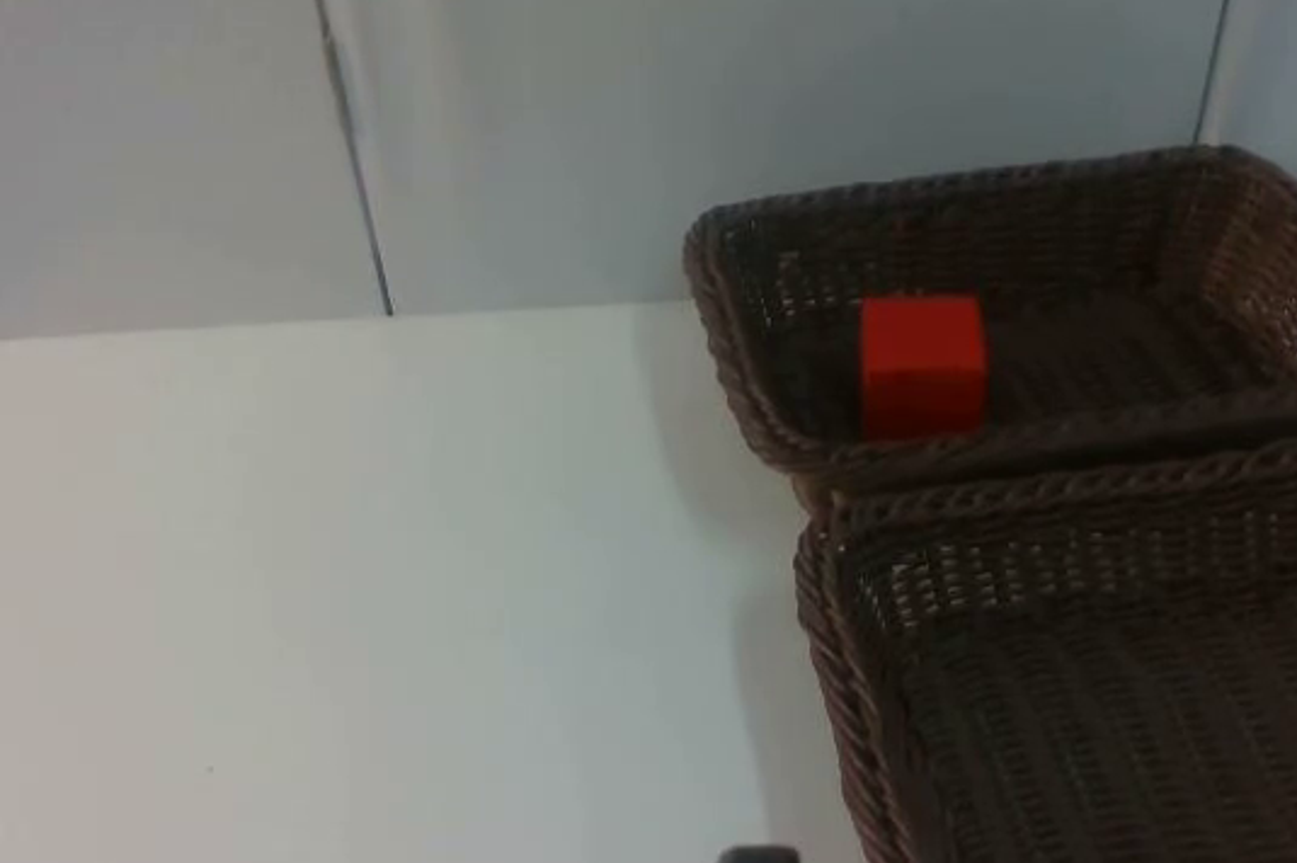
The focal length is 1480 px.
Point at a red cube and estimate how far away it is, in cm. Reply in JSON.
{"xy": [924, 343], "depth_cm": 61.2}
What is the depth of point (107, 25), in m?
0.62
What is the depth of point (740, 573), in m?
0.61
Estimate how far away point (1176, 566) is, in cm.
57.5
